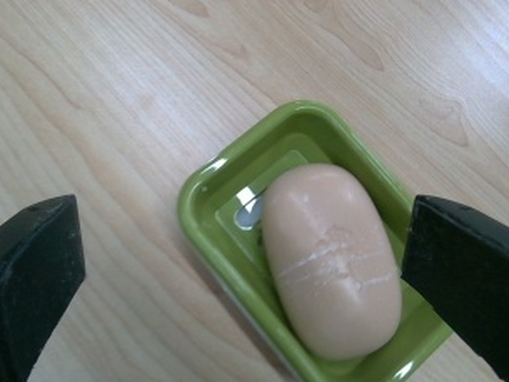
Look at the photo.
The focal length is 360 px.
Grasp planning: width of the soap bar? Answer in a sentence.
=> I'd put it at 56 millimetres.
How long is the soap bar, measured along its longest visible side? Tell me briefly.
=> Around 91 millimetres long.
